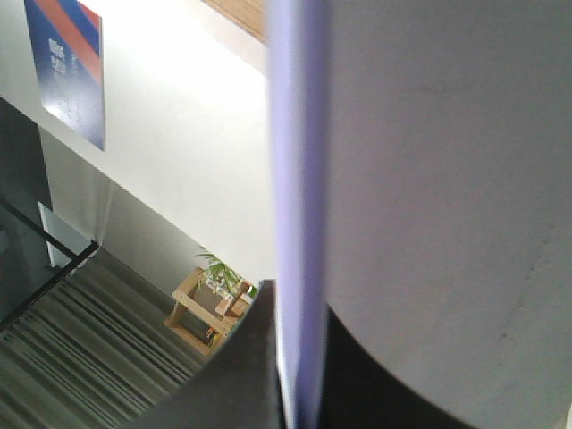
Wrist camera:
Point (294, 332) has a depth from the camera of 10 cm.
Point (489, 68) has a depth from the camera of 26 cm.
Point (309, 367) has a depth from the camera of 8 cm.
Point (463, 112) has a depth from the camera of 27 cm.
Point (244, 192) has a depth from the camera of 139 cm.
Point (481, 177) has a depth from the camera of 29 cm.
